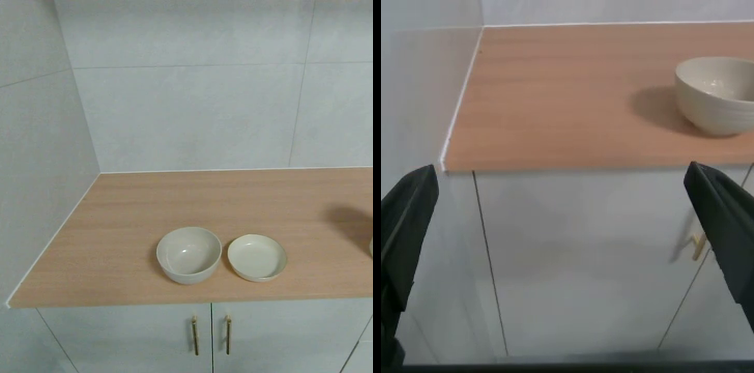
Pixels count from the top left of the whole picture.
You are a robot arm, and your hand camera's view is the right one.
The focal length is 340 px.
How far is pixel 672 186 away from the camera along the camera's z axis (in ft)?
1.595

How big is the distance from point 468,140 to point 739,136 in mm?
369

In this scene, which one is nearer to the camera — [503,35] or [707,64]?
[707,64]

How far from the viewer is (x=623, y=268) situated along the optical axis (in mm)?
621

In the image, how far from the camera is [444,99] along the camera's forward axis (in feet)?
1.436

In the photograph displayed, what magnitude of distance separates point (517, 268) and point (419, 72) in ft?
1.229

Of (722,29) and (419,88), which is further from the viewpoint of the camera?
(722,29)

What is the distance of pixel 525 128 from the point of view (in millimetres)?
476

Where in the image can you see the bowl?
(731, 93)

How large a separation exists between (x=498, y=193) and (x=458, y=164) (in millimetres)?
76

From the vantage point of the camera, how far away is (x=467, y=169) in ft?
1.382

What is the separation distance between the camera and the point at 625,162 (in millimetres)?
445

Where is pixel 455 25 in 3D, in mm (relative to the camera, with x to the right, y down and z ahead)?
(-177, -252, 513)

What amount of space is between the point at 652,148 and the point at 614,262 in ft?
0.799

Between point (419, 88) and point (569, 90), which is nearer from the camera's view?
point (419, 88)

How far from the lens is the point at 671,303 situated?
2.364 feet

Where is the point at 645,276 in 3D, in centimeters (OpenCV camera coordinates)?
(14.5, 17.0, 64.5)

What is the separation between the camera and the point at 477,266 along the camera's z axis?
58.7cm
